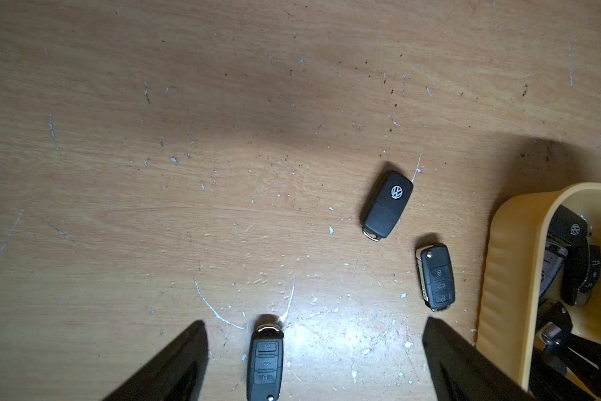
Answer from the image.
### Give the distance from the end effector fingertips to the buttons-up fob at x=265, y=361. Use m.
Around 0.158 metres, I'd say.

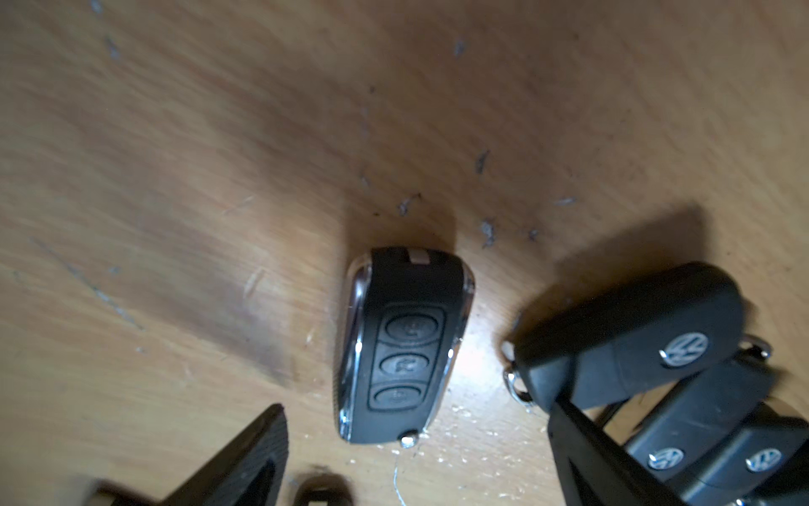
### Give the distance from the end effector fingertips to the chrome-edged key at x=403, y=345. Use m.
Around 0.035 metres, I'd say.

